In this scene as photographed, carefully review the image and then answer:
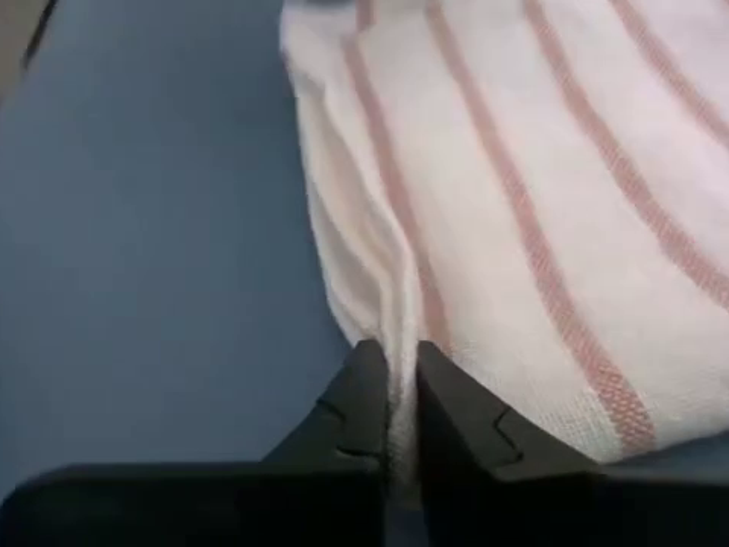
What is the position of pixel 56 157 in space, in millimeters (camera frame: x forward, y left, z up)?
(190, 121, 46)

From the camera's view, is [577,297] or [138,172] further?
[138,172]

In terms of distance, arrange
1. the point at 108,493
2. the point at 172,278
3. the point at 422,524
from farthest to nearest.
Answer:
the point at 172,278 → the point at 422,524 → the point at 108,493

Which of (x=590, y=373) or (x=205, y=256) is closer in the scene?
(x=590, y=373)

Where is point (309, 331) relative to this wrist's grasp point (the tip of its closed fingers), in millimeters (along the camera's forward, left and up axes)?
(19, 24, 4)

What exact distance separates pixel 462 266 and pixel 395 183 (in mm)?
35

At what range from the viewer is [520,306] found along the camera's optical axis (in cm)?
11.9

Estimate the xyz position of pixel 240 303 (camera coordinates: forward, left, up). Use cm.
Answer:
(13.7, 3.5, -0.8)

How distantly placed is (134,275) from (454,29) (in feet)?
0.471

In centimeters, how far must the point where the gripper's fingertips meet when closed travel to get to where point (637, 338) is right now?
5.2

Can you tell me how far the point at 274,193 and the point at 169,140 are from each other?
0.187ft

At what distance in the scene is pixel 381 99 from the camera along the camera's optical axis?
16.8 centimetres

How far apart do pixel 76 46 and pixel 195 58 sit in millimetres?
75

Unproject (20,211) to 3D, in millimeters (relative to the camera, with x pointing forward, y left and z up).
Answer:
(174, 124, 22)

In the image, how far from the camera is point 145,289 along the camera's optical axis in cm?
14.5

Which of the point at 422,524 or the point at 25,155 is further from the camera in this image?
the point at 25,155

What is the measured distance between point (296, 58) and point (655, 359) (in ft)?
0.496

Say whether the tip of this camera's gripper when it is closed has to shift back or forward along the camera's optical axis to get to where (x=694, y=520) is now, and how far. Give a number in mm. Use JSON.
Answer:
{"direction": "back", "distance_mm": 73}

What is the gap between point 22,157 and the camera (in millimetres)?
194

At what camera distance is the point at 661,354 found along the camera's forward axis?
0.107m

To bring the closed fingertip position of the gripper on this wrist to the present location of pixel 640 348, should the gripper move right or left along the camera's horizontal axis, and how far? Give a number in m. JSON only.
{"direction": "right", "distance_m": 0.052}

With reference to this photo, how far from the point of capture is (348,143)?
0.154 metres

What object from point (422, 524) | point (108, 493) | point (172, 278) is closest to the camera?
point (108, 493)

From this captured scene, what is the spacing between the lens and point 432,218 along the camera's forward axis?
137 mm

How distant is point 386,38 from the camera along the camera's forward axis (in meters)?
0.187

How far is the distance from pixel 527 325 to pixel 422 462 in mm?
45

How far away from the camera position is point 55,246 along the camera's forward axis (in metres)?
0.161
